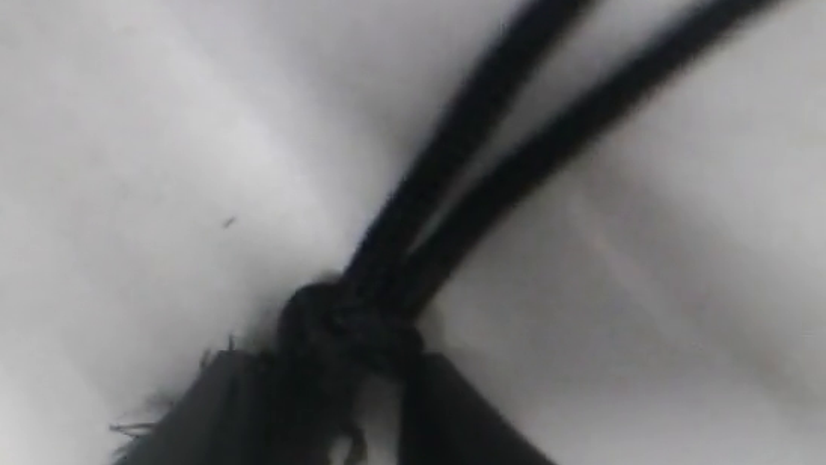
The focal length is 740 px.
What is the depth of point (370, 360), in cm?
11.9
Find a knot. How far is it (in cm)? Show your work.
Pixel: (324, 322)
Edge pixels: (282, 312), (423, 341)
Apparent size = √((423 − 282)² + (341 − 312)²) = 144 px
Real size ≈ 2.3 cm
Depth = focal length × real size / apparent size = 740 × 2.3 / 144 = 11.8 cm
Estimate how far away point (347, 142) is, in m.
0.112
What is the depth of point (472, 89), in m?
0.108
